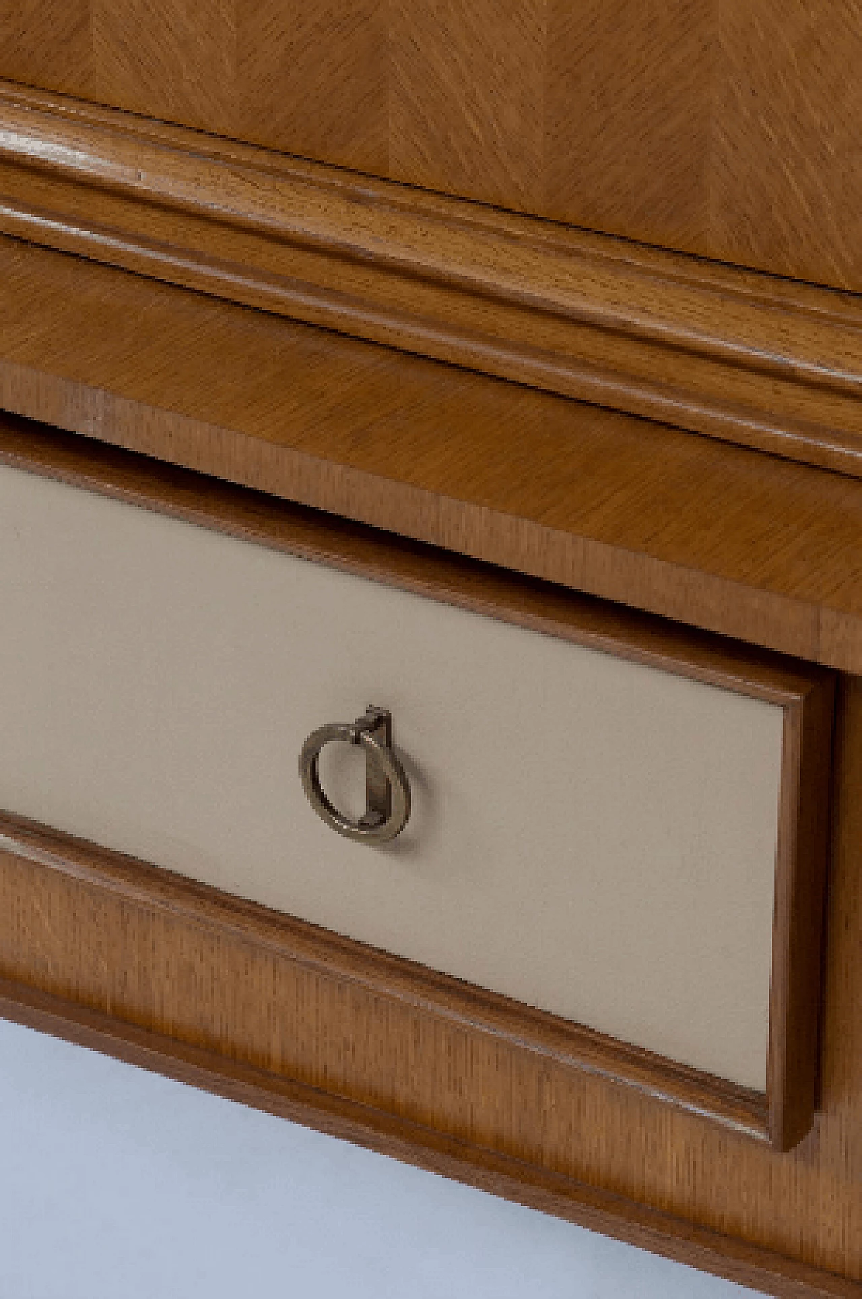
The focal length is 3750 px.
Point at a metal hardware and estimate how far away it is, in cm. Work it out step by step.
Location: (376, 778)
Edge pixels: (345, 723), (380, 842)
Size in pixels = √((380 - 345)² + (842 - 723)²) = 124 px
Real size ≈ 4.7 cm
Distance from the camera = focal length × real size / size in pixels = 3750 × 4.7 / 124 = 142.1 cm
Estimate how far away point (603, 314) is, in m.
1.382
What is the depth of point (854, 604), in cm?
128.4
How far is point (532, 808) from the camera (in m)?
1.402
